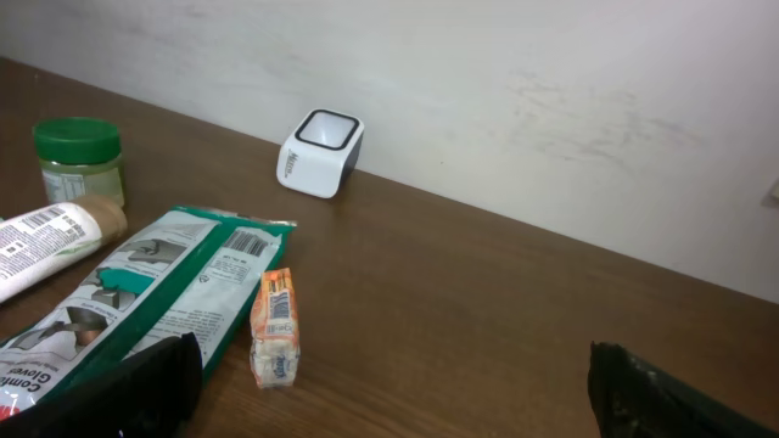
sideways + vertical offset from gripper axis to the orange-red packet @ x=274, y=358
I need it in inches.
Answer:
Left by 2.9 inches / down by 4.8 inches.
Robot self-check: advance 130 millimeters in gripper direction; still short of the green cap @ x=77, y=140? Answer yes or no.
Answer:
Yes.
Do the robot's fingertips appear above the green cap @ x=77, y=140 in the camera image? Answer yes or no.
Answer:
No.
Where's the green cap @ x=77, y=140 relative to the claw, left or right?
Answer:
Left.
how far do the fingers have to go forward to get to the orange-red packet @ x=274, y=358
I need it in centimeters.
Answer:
12.6 centimeters.
